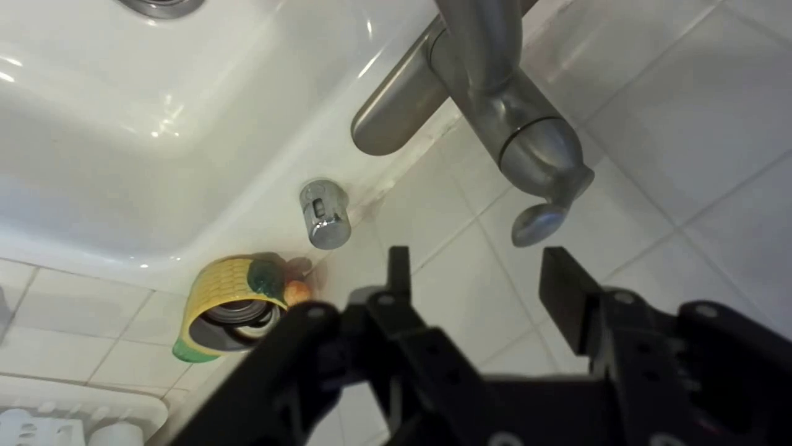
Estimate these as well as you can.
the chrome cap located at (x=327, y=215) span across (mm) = 43
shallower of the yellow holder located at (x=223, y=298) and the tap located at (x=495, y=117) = tap
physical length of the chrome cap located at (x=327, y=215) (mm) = 76
